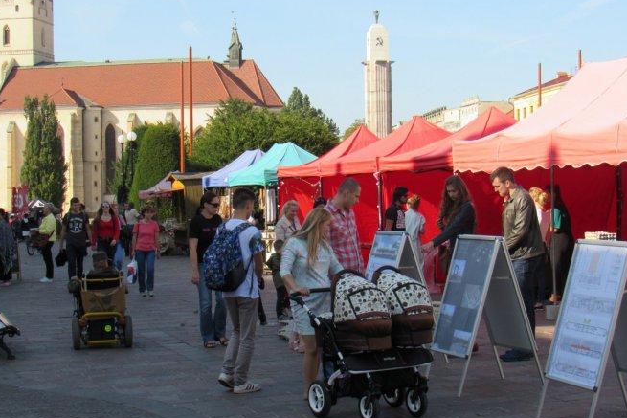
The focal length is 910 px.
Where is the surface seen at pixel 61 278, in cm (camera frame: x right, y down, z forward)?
(-561, 156, 2025)

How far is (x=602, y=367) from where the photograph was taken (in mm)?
5719

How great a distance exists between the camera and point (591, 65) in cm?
1271

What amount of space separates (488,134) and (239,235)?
8793mm

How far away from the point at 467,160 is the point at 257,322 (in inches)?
137

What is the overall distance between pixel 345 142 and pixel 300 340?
11.3 meters

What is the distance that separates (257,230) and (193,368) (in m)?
2.02

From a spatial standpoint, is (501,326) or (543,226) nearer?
(501,326)

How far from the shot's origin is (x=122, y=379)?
8.02m

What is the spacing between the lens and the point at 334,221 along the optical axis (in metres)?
7.92

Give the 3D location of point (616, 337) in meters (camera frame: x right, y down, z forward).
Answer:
(2.17, 0.92, 6.49)

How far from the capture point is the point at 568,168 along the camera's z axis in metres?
14.5

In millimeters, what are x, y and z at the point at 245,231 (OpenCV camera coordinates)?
(-538, 174, 7191)

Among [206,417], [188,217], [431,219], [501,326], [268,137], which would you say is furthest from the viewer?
[268,137]

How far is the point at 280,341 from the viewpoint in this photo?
10154 mm

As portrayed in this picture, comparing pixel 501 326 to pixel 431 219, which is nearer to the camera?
pixel 501 326

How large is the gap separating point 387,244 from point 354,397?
278 cm

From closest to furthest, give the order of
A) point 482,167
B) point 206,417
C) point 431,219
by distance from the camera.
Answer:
point 206,417 → point 482,167 → point 431,219

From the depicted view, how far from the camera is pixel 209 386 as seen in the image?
759 cm

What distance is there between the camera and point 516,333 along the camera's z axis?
746 centimetres

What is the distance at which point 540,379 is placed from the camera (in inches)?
299

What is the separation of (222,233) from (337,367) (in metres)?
1.49

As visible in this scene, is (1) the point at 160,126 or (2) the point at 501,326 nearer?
(2) the point at 501,326
